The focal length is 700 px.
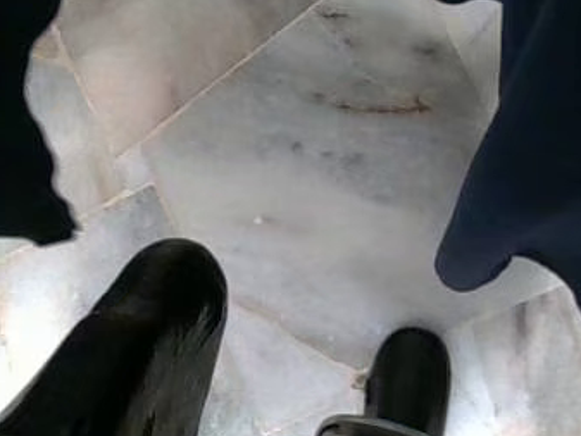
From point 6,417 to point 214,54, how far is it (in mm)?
621

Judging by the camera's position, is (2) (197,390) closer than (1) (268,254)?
Yes

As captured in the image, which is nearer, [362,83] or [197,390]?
[197,390]

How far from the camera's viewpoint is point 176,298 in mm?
84

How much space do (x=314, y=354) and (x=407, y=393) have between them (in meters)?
0.110

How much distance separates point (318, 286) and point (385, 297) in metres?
0.062

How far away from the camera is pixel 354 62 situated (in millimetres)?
629

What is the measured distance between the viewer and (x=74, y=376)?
67mm

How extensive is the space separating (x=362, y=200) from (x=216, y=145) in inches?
5.82

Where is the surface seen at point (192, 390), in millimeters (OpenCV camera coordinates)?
(-12, 22, 90)

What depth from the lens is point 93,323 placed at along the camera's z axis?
76 millimetres

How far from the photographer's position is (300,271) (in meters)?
0.639

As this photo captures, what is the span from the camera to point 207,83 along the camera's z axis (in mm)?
660

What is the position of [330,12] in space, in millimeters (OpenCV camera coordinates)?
(37, -189, 634)

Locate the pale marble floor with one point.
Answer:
(287, 155)

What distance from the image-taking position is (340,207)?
2.072 feet

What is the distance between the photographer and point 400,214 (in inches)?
24.41

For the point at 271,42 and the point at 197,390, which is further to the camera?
the point at 271,42
